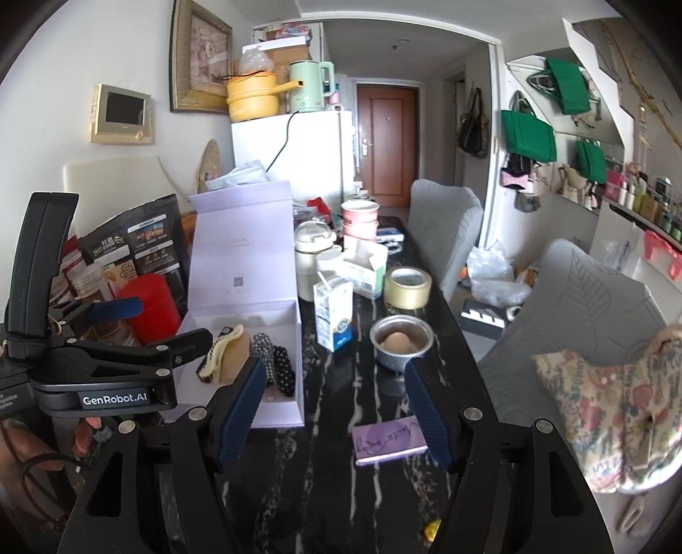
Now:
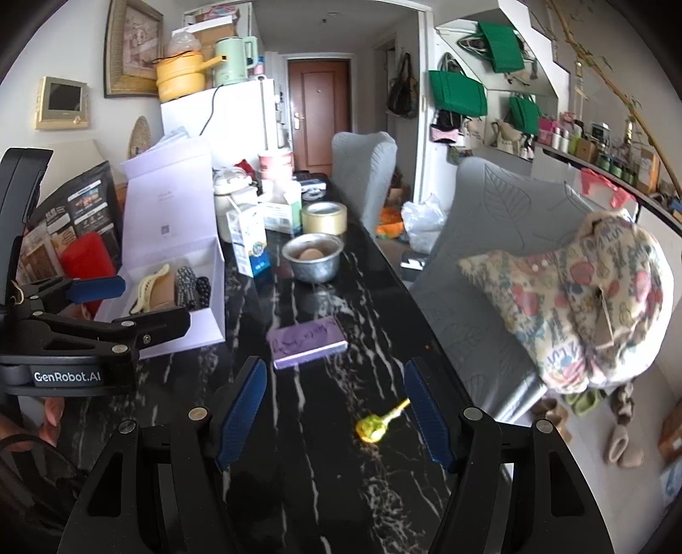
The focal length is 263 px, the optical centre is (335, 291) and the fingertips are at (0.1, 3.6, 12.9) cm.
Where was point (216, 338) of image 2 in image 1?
[295, 422]
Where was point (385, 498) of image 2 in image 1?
out of view
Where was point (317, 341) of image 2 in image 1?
[400, 444]
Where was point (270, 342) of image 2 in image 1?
[352, 437]
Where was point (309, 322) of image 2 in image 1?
[393, 420]
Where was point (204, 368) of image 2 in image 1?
[281, 453]
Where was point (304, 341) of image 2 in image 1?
[388, 443]
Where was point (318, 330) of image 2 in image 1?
[402, 431]
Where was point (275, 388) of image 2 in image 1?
[354, 484]
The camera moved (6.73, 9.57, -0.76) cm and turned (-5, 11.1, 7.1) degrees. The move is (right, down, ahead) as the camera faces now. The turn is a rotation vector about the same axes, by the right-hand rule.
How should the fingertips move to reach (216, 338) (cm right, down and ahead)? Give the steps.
Match in image 1: (295, 422)
Lens distortion: too large to triangulate
Estimated depth ≈ 33.1 cm
Right of the camera ≈ -16.3 cm
Down from the camera ≈ 6.5 cm
From the fingertips = (right, down, depth) - fingertips = (-16.3, 6.5, 33.1) - (0.1, 3.6, 12.9) = (-16.4, 2.9, 20.2) cm
Between the fingers? no
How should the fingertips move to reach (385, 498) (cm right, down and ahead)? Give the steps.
Match in image 1: out of view, so can't triangulate
Estimated depth ≈ 17.9 cm
Right of the camera ≈ 4.5 cm
Down from the camera ≈ 18.7 cm
From the fingertips = (right, down, depth) - fingertips = (4.5, 18.7, 17.9) - (0.1, 3.6, 12.9) = (4.4, 15.1, 5.0) cm
Between the fingers? no
